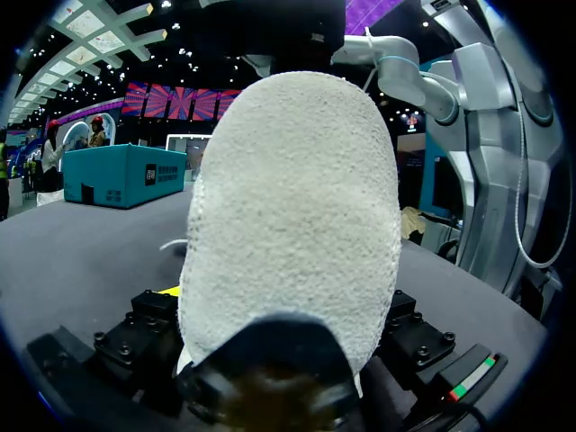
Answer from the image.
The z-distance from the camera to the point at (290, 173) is 53mm.
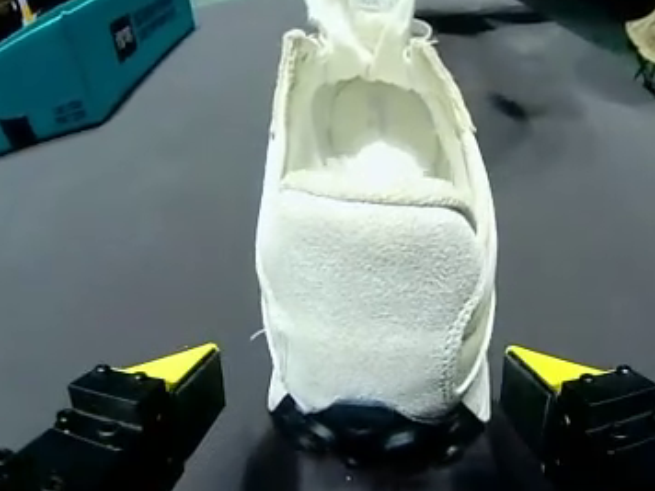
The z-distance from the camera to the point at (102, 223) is 268mm.
